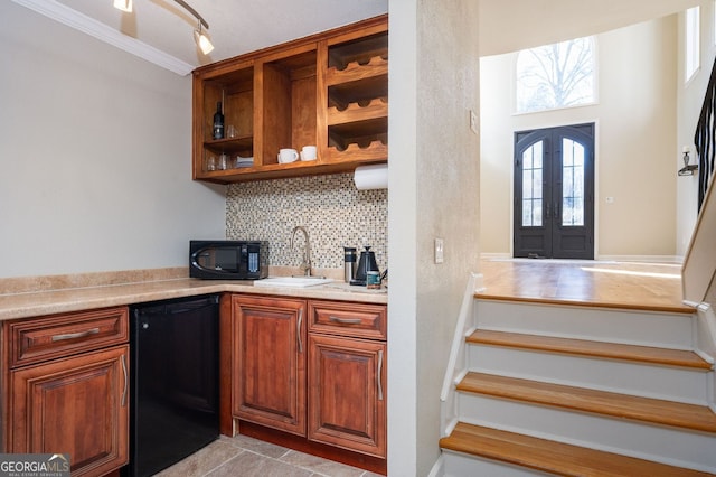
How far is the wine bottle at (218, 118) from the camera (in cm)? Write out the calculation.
Edges: (218, 101), (218, 139)
True span ≈ 30.3 cm
Span in pixels = 139 - 101 = 38 px
Focal length ≈ 370 px
Distance = focal length × true span / span in pixels = 370 × 30.3 / 38 = 295.0 cm
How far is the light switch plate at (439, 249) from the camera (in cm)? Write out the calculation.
Edges: (438, 238), (438, 264)
True span ≈ 12.5 cm
Span in pixels = 264 - 238 = 26 px
Distance = focal length × true span / span in pixels = 370 × 12.5 / 26 = 177.9 cm
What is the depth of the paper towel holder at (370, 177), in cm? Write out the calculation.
Edges: (353, 177), (387, 177)
True span ≈ 21.4 cm
Span in pixels = 387 - 353 = 34 px
Distance = focal length × true span / span in pixels = 370 × 21.4 / 34 = 232.9 cm
